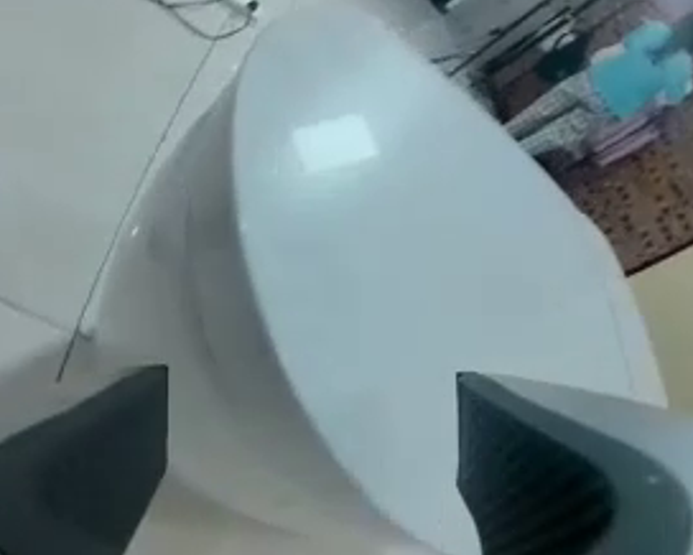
Out of the surface at (564, 151) and the surface at (222, 16), which is closer in? The surface at (222, 16).
Do you think the surface at (602, 192) or the surface at (503, 100) is closer to the camera? The surface at (602, 192).
Please compute the straight-line distance between the surface at (503, 100) and the surface at (222, 16). Use m. A rough figure will do. ~2.7 m.
i need the depth for the surface at (495, 47)
Use m. A rough figure will do. ~2.9 m.
1.5 m — is the surface at (648, 19) closer than that to the camera? No.
camera to the surface at (108, 120) distance pls
Use m. A rough figure will do. ~0.6 m.
What is the Euclidean distance between the surface at (495, 47) and the surface at (648, 19), in m? A rough figure will do. ~1.3 m.
